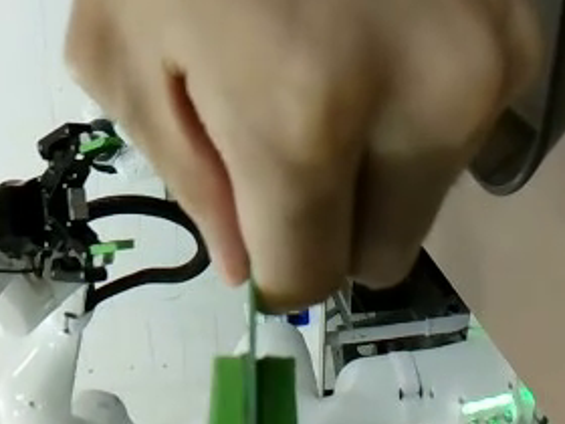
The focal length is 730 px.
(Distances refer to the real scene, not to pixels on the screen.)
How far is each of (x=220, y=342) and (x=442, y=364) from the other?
274.2cm

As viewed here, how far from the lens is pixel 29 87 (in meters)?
3.027

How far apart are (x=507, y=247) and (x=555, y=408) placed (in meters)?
0.176

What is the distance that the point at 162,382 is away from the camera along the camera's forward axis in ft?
12.113

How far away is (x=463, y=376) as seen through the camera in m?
0.985

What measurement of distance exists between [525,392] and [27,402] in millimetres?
685

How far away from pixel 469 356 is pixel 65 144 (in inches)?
25.83

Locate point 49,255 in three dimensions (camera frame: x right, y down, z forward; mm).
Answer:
(-227, 43, 681)

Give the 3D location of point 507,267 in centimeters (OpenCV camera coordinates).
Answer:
(23.4, 5.8, 72.7)

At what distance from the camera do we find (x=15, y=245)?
26.42 inches

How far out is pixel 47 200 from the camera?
0.664 metres

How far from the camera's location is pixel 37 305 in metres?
0.754

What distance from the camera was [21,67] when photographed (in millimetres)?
2985

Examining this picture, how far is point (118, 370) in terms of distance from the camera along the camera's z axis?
364.1 centimetres

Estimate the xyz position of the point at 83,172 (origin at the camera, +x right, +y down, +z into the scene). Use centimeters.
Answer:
(-18.6, -3.7, 66.1)

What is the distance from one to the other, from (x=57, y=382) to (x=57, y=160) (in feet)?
1.344

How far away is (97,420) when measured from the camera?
3.482ft

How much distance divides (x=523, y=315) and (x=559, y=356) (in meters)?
0.077
